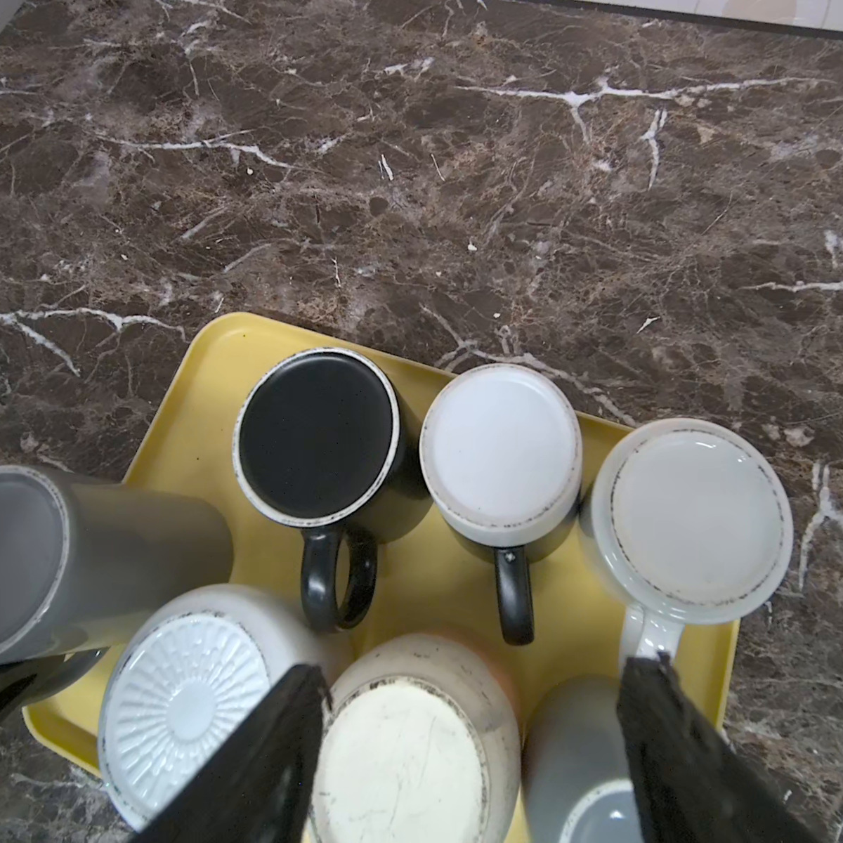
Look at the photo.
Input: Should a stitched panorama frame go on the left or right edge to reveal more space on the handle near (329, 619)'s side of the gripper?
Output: Left.
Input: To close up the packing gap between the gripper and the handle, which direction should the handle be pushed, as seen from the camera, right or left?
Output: Right.
